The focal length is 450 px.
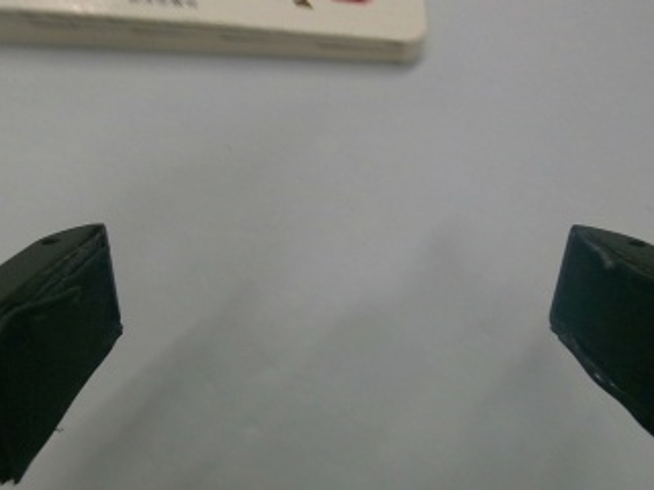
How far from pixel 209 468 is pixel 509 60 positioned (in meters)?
0.179

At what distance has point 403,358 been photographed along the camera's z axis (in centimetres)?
12.7

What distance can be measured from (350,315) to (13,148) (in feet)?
0.424

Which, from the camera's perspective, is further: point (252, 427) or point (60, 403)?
point (252, 427)

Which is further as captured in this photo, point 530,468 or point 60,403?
point 530,468

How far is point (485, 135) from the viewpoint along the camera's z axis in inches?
6.37

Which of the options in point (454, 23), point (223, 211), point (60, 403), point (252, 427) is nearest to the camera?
point (60, 403)

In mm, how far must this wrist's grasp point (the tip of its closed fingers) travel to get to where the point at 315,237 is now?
30

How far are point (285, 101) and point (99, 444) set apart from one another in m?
0.125

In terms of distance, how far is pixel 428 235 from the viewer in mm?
144

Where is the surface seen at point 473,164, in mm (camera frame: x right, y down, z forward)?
(51, -28, 156)

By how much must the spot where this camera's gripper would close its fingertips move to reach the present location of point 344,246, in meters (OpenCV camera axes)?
(0.001, -0.002, 0.028)

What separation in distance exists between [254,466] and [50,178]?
113mm

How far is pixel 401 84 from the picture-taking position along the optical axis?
0.557ft

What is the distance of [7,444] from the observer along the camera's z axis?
0.187ft

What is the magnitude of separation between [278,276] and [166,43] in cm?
10.3

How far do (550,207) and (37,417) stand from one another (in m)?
0.151

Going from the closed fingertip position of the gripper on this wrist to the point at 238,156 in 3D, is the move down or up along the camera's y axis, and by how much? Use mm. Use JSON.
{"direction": "up", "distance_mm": 33}

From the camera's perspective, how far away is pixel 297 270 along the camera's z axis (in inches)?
5.35

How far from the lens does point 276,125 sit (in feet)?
0.519

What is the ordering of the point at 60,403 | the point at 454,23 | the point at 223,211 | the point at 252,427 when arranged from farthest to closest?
the point at 454,23 > the point at 223,211 > the point at 252,427 > the point at 60,403

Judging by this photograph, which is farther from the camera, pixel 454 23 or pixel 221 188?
pixel 454 23

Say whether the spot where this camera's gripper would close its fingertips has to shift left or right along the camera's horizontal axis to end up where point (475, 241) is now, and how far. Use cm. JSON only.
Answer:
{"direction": "right", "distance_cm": 4.2}

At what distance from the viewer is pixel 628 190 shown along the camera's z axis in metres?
0.156

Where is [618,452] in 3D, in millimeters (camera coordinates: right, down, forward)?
(77, 55, 120)

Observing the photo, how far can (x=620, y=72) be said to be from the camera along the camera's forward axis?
0.588ft

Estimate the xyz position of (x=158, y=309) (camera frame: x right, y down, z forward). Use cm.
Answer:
(-5.0, 1.9, 12.8)
